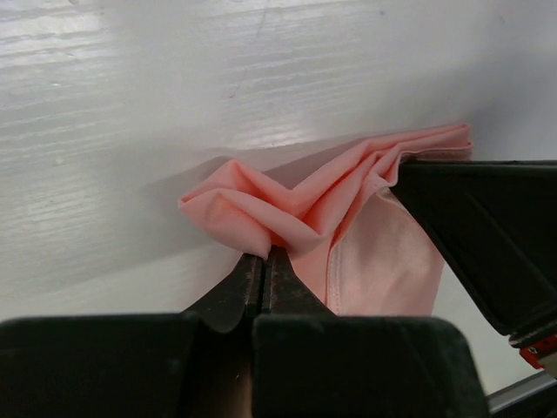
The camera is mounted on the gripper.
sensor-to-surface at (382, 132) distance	0.16m.
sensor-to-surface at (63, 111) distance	0.12m.
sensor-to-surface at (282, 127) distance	0.14m.
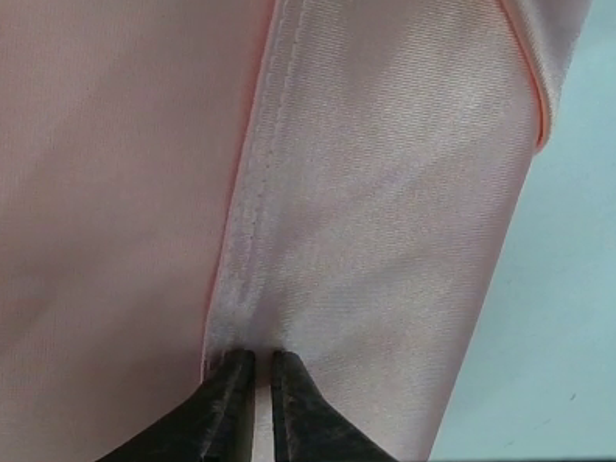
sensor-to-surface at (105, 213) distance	0.12m.
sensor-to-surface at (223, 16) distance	0.12m.
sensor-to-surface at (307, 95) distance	0.14m.
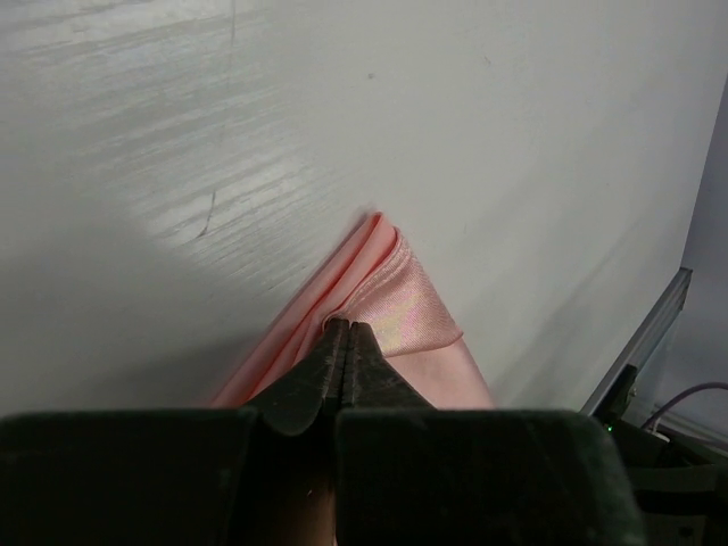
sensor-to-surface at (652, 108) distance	0.32m.
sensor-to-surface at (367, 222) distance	0.15m.
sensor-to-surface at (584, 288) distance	0.33m.
